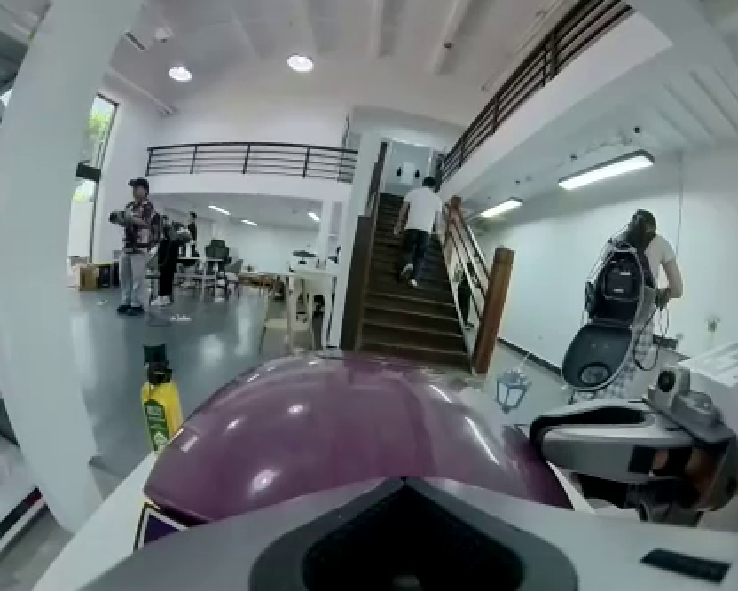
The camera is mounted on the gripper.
depth from camera for the spot at pixel x=366, y=139
[A] 5438 mm
[B] 2436 mm
[C] 3640 mm
[B]

depth from camera for the spot at pixel x=518, y=506
[A] 65 mm
[B] 46 mm
[A]

depth from camera for the spot at pixel x=483, y=494
[A] 150 mm
[B] 78 mm
[C] 290 mm
[B]

depth from camera for the spot at pixel x=332, y=165
[A] 12575 mm
[B] 25943 mm
[C] 6095 mm
[D] 53523 mm
[C]

depth from camera for the spot at pixel x=589, y=444
[A] 118 mm
[B] 217 mm
[A]

depth from camera for the spot at pixel x=346, y=178
[A] 11296 mm
[B] 6128 mm
[C] 3324 mm
[B]

